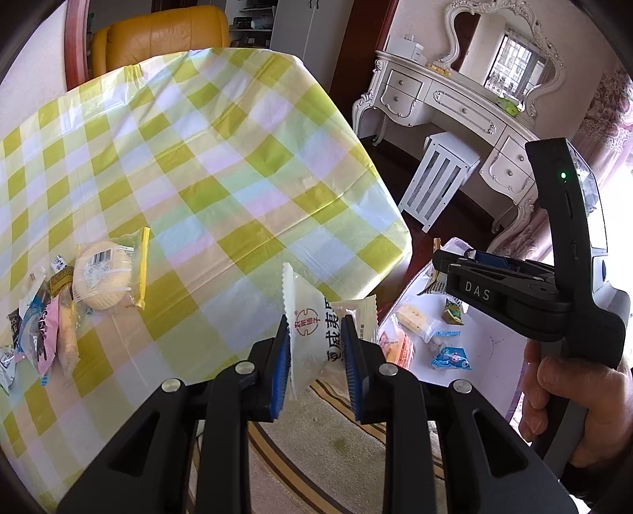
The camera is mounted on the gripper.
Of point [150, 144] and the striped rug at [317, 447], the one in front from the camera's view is the striped rug at [317, 447].
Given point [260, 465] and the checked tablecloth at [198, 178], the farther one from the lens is the checked tablecloth at [198, 178].
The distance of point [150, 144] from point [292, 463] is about 19 inches.
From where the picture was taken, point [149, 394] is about 6 inches away.
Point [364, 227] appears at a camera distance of 12 inches.
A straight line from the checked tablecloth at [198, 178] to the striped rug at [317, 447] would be 13 inches long.
